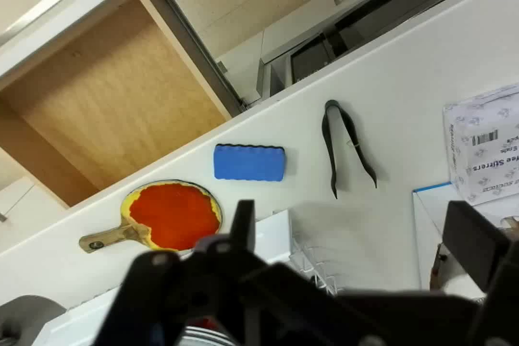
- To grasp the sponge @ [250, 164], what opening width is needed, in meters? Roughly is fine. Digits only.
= 0.05
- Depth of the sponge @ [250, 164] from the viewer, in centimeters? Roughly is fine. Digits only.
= 53
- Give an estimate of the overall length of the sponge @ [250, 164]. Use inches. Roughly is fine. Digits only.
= 4
